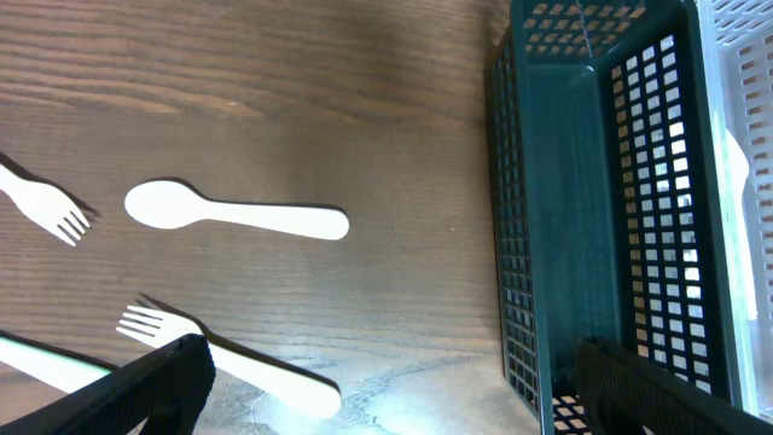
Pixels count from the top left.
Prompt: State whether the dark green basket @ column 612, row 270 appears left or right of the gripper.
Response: Right

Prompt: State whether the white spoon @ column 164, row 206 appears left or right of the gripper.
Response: Left

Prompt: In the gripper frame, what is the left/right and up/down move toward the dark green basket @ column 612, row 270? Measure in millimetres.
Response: Right: 184 mm; down: 108 mm

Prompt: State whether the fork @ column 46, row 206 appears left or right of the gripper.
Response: Left

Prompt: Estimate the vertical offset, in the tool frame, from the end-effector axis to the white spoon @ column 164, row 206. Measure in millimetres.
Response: Down: 45 mm

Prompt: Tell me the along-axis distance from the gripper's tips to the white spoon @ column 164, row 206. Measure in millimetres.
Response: 187 mm

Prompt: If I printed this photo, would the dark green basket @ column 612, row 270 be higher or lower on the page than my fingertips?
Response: Higher

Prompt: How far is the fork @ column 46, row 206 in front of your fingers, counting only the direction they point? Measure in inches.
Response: 7 in

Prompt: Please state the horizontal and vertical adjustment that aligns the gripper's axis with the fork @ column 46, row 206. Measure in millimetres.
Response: Left: 240 mm; down: 40 mm

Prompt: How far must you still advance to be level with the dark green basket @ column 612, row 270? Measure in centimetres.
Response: 20 cm

